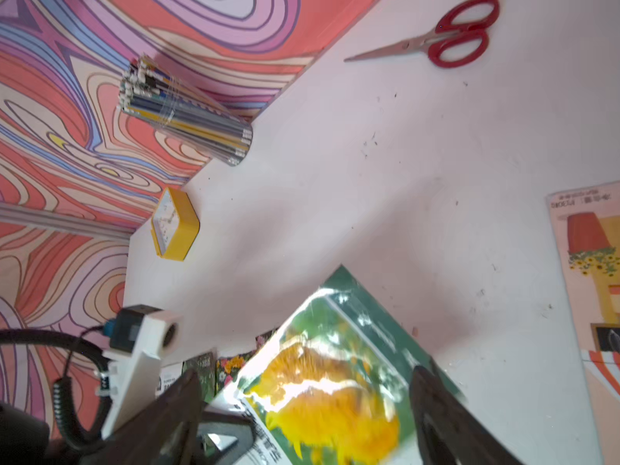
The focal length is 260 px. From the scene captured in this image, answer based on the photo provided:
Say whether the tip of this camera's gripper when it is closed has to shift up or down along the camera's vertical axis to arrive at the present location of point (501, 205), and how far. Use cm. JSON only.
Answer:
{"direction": "up", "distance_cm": 7.2}

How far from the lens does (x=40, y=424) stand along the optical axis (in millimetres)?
204

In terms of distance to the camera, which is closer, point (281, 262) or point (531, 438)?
point (531, 438)

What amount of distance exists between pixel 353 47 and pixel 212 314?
0.45 meters

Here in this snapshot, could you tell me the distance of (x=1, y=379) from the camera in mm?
568

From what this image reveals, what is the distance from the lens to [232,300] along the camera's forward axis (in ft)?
1.40

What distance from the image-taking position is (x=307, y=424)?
0.599 ft

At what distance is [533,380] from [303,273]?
0.767 feet

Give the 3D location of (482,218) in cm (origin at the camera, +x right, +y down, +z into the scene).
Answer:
(14.9, -1.1, 22.8)

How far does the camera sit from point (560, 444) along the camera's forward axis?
17.4 centimetres

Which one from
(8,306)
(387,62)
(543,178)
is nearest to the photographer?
(543,178)

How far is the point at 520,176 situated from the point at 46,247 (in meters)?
1.01

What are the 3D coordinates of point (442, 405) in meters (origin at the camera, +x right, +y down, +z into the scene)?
(0.040, 0.049, 0.080)

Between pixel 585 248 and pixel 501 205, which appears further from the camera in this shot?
pixel 501 205

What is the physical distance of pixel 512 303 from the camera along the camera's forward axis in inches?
8.01

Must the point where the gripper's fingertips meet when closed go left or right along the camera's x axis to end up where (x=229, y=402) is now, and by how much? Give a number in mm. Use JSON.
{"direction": "left", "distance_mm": 66}

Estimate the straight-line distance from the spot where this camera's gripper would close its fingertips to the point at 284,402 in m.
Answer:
0.12

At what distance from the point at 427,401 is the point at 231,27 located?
0.48 metres

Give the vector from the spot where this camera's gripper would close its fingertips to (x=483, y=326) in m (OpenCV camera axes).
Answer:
(0.141, 0.021, 0.117)

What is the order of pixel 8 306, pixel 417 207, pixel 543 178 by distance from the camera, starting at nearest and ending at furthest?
pixel 543 178 < pixel 417 207 < pixel 8 306

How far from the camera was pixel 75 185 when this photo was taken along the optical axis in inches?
25.33

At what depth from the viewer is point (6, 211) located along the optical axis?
0.65m

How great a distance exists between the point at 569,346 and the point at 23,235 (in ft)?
3.45

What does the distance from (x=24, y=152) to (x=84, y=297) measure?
0.38 meters

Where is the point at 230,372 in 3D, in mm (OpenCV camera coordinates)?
(-119, 195, 387)

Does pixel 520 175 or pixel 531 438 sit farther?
pixel 520 175

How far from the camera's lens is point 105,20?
367mm
